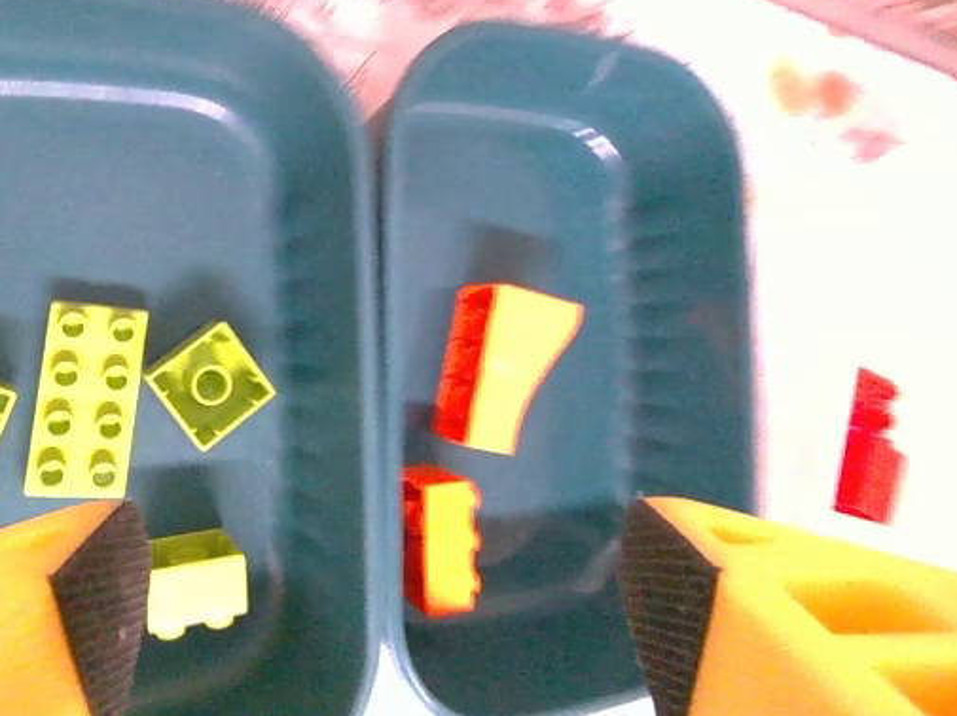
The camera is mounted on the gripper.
The green lego at (209, 381) appears at a camera distance of 25.4 centimetres.
A gripper closing on the green lego at (209, 381) needs an opening of about 3.2 centimetres.
